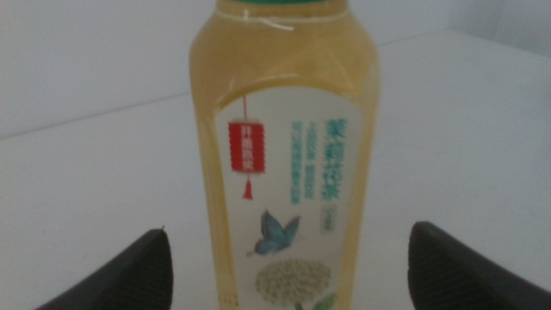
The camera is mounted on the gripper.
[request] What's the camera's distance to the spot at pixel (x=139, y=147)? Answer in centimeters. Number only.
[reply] 32.9
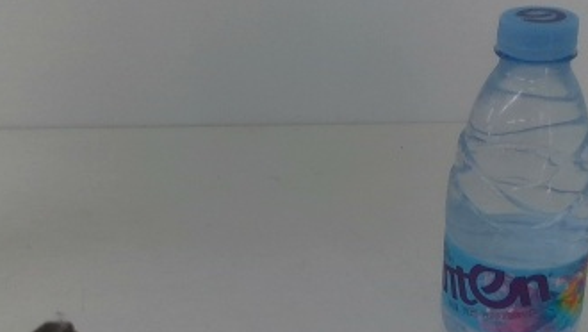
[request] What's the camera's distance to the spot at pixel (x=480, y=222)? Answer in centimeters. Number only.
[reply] 34.8
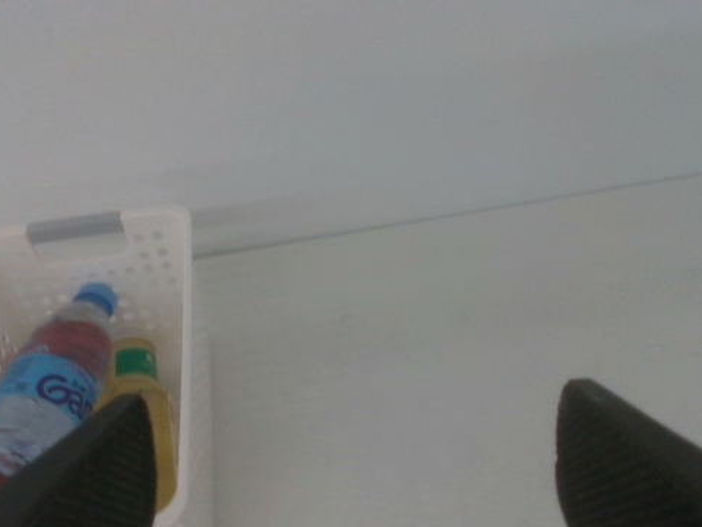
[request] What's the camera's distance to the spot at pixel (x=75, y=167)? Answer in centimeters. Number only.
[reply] 59.1
